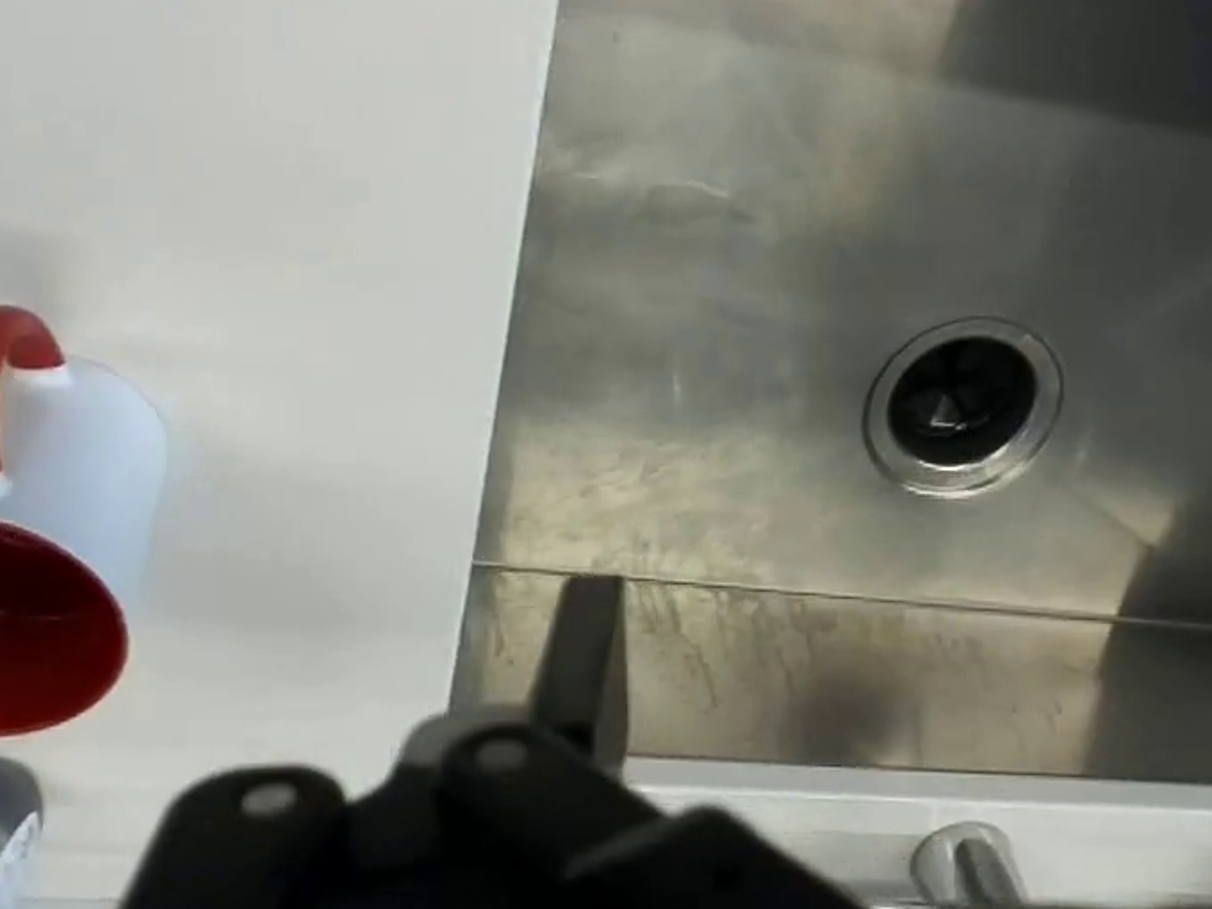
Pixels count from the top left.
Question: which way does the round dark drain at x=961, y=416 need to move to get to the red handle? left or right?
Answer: left

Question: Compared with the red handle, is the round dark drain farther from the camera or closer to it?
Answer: farther

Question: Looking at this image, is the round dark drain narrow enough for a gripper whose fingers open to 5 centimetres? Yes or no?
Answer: no

